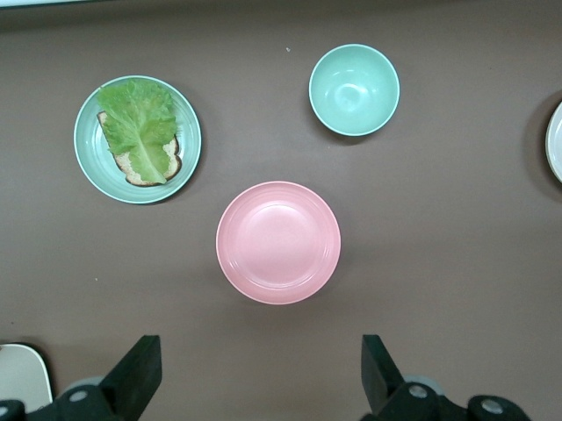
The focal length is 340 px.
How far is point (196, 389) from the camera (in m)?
0.578
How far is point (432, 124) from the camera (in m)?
0.559
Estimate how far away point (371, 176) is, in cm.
56.3
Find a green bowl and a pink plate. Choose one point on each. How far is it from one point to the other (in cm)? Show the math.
Green bowl: pixel (354, 87), depth ≈ 54.0 cm
Pink plate: pixel (277, 232), depth ≈ 56.5 cm
Offset across the image ≈ 26.3 cm
Depth offset = 56.5 - 54.0 = 2.5 cm
Total distance = √(offset across the image² + depth offset²) = √(26.3² + 2.5²) = 26.4 cm
